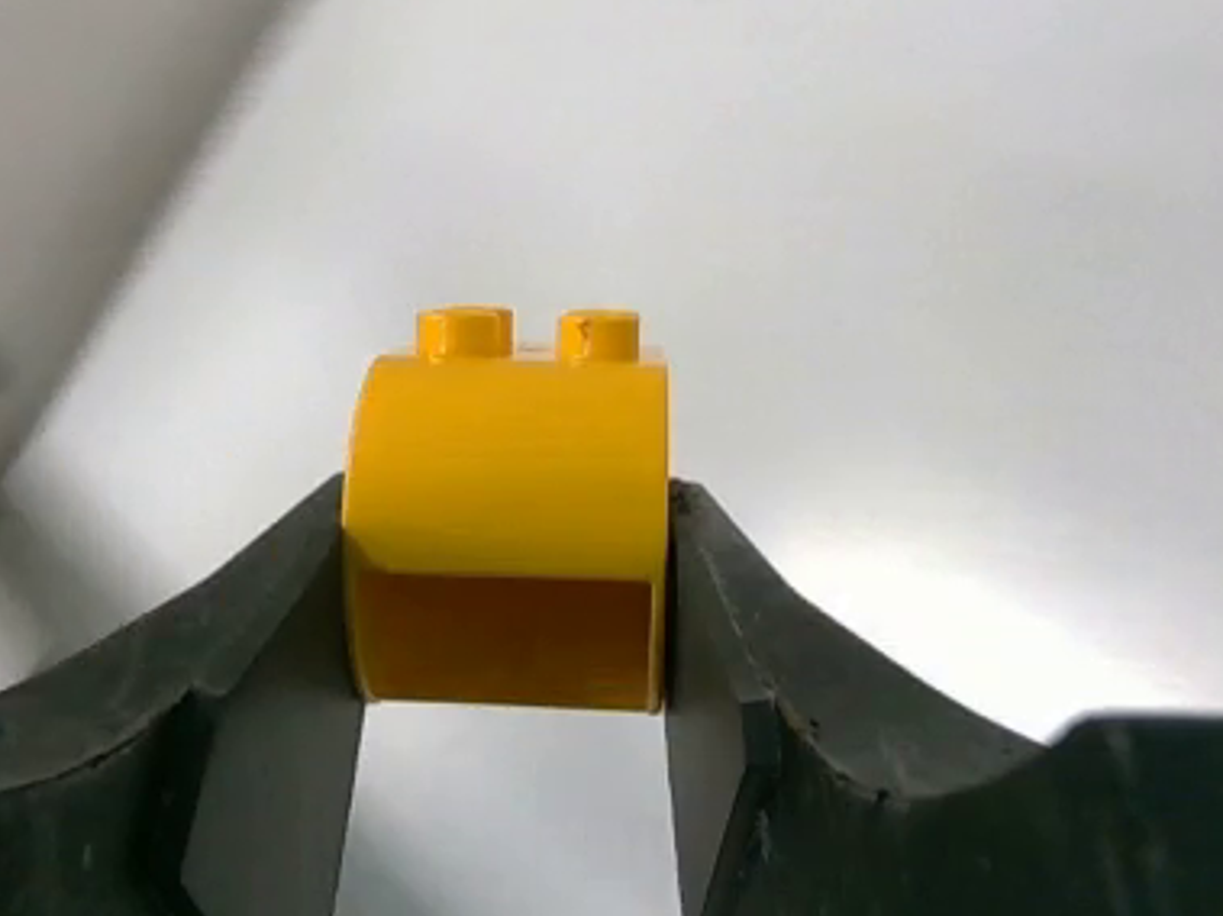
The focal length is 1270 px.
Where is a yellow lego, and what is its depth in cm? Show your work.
Position in the image: (505, 491)
Endpoints: (343, 502), (666, 511)
Apparent size = √((666 − 343)² + (511 − 502)²) = 323 px
Physical size ≈ 3.4 cm
Depth = focal length × physical size ÷ apparent size = 1270 × 3.4 ÷ 323 = 13.4 cm
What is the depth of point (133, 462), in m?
0.69
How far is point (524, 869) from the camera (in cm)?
45.0
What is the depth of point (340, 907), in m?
0.49
